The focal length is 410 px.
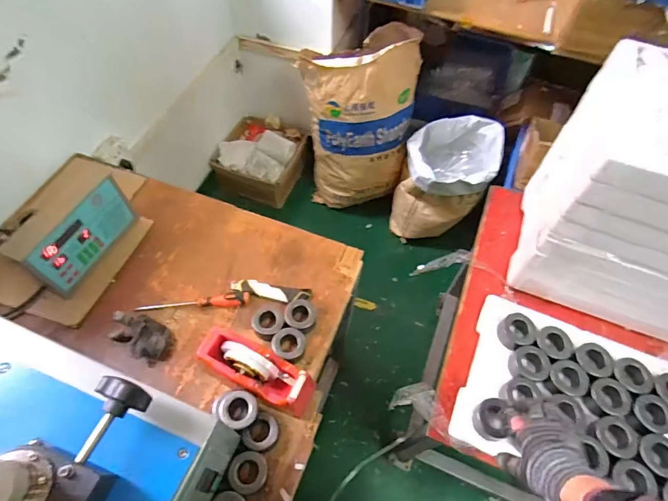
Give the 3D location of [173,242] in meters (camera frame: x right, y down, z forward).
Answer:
(-0.354, -0.018, 0.896)

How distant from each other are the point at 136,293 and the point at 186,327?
0.13 metres

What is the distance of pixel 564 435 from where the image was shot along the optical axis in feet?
1.73

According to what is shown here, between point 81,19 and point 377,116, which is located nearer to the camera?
point 81,19

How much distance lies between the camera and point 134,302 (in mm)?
822

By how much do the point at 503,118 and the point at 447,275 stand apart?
63.5 centimetres

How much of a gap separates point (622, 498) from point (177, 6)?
149.8 centimetres

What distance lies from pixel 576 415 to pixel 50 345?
2.636 feet

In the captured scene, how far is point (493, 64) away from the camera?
6.845 ft

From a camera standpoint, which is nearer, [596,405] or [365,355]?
[596,405]

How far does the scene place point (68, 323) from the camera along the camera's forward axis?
0.78m

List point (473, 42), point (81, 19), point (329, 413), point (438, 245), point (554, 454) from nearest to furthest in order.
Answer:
point (554, 454) → point (81, 19) → point (329, 413) → point (438, 245) → point (473, 42)

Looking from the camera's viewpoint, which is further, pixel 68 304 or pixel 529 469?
pixel 68 304

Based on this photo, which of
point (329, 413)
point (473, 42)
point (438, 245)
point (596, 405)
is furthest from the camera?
point (473, 42)

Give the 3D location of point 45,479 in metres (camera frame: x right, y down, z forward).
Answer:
(-0.300, 0.238, 0.424)

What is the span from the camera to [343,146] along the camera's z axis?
1474 millimetres

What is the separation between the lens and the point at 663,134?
546mm

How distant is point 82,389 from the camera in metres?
0.54

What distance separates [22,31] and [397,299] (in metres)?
1.29

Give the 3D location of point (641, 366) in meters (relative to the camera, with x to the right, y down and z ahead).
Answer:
(0.532, 0.201, 0.706)

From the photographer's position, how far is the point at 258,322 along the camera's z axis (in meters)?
0.78

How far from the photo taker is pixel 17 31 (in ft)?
2.69

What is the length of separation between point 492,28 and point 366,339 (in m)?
1.08
